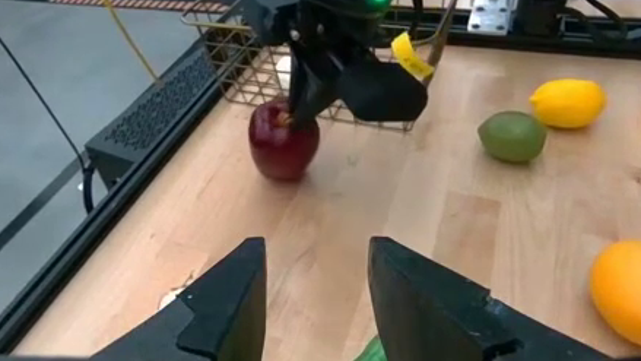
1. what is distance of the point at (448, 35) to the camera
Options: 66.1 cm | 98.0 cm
66.1 cm
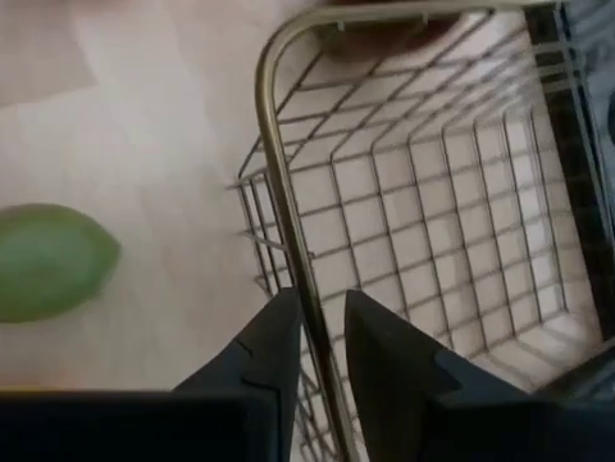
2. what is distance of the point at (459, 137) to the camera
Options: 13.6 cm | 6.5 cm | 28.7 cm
28.7 cm
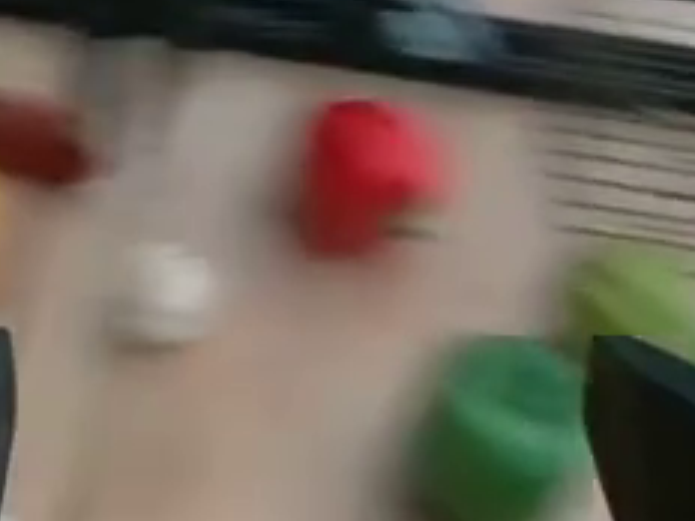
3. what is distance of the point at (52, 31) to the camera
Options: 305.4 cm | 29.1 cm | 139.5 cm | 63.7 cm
63.7 cm
